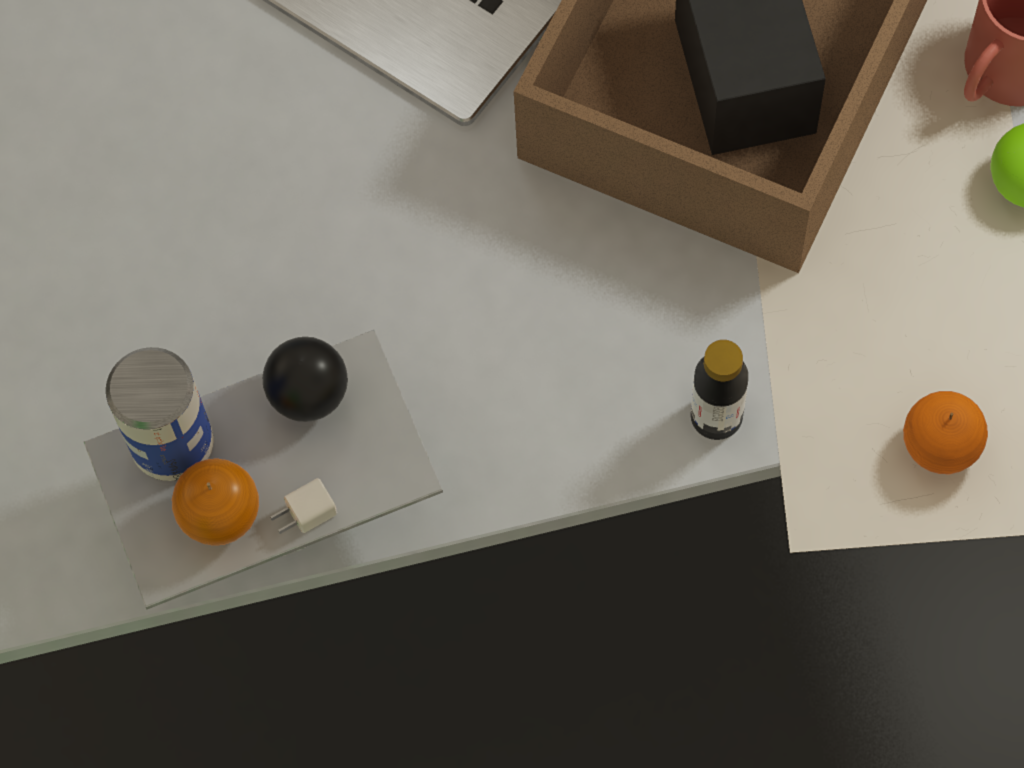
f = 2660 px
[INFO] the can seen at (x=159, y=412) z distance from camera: 1.98 m
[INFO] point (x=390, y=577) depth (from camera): 2.88 m
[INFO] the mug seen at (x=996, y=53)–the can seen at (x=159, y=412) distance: 0.75 m
